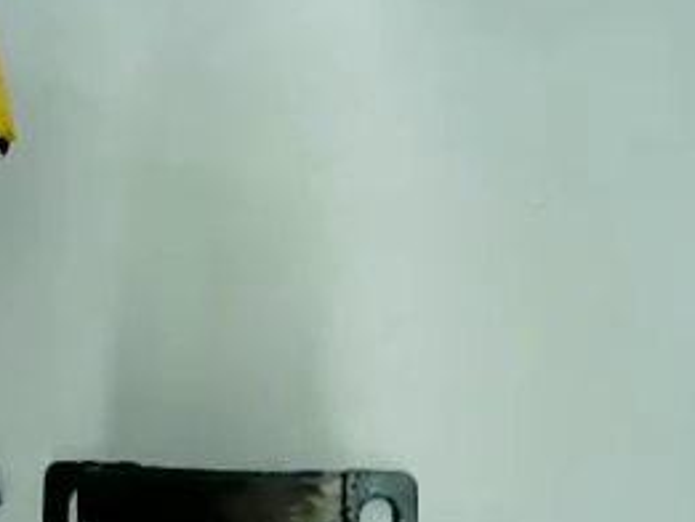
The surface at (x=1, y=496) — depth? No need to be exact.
Roughly 17 cm.
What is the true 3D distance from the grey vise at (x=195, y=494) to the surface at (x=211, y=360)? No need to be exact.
Roughly 7 cm.
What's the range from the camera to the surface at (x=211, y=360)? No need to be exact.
Roughly 20 cm.
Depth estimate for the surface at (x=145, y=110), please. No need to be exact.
Roughly 25 cm.
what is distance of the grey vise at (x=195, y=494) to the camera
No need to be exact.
Roughly 15 cm.
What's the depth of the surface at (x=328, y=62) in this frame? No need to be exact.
Roughly 26 cm.
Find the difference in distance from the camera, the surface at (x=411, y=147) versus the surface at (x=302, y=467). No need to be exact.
Roughly 6 cm.
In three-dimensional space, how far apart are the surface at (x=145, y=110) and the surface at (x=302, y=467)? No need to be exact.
Roughly 17 cm.
